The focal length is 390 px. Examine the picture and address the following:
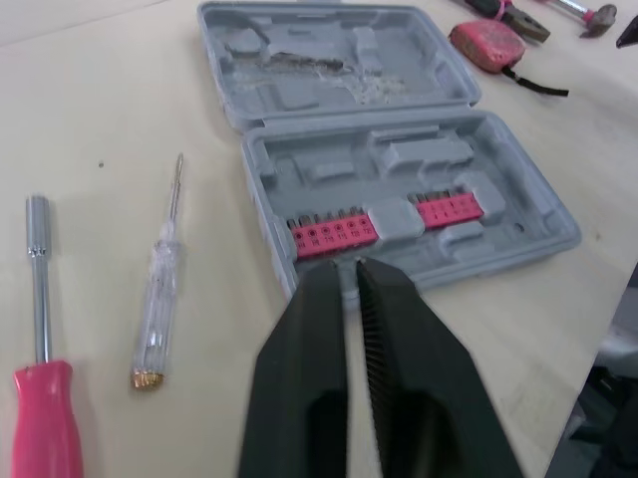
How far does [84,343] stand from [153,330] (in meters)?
0.03

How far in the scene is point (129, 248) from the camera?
198 mm

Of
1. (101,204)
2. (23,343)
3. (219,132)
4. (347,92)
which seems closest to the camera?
(23,343)

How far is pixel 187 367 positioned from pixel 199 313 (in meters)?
0.03

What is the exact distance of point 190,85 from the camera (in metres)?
0.27

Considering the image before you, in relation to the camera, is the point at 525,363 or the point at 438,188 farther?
the point at 438,188

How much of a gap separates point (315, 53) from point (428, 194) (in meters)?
0.14

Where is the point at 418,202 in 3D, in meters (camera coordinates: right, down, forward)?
(0.062, -0.025, 0.243)

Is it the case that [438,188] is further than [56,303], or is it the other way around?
[438,188]

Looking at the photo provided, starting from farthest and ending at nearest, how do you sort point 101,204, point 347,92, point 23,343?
point 347,92 > point 101,204 > point 23,343

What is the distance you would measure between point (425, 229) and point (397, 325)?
17.2 centimetres

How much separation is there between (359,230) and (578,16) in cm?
46.0

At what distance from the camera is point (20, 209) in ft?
0.64

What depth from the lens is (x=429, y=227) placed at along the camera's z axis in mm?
233

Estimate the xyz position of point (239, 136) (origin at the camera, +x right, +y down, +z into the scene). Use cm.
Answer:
(-5.1, -6.8, 25.2)

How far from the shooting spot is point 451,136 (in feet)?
0.91

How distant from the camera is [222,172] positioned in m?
0.23

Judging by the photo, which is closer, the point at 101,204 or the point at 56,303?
the point at 56,303

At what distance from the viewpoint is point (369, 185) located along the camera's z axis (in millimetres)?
242

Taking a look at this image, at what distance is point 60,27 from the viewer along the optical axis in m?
0.27

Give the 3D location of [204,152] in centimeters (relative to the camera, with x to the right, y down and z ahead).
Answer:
(-7.0, -5.5, 23.9)

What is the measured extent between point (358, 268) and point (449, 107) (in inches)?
9.30

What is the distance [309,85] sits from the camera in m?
0.28
